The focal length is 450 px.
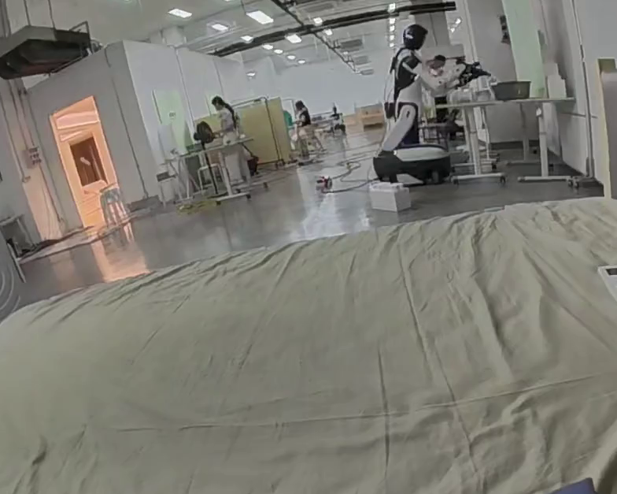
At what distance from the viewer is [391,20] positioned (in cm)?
728.2

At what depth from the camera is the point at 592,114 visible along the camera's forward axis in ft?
9.654

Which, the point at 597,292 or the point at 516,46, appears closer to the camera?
the point at 597,292

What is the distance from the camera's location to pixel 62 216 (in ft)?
24.446

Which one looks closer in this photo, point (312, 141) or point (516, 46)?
point (516, 46)

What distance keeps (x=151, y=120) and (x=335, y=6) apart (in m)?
3.799

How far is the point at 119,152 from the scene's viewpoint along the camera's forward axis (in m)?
7.204

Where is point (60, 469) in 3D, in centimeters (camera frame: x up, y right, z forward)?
(-26.3, -32.1, 45.9)

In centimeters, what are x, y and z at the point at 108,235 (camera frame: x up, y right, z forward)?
(25.9, -287.0, 610.0)

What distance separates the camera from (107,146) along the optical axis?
717.8cm

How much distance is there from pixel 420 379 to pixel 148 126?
7498mm

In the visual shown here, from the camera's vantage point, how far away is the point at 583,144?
3.250 meters

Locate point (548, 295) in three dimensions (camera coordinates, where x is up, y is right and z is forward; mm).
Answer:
(-60, 364, 616)

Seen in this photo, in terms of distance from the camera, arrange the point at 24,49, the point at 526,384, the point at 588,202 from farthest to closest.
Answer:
1. the point at 24,49
2. the point at 588,202
3. the point at 526,384

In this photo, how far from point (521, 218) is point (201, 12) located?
8.172 metres

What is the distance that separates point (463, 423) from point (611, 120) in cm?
97.7

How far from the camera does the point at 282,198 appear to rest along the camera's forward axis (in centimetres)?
507.8

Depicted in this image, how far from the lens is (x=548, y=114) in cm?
399.1

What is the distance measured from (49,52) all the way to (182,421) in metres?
7.887

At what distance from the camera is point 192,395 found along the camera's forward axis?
1.859ft

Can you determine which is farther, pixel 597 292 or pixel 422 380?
pixel 597 292

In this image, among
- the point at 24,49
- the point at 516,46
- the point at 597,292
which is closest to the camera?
the point at 597,292

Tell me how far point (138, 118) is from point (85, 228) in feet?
6.758
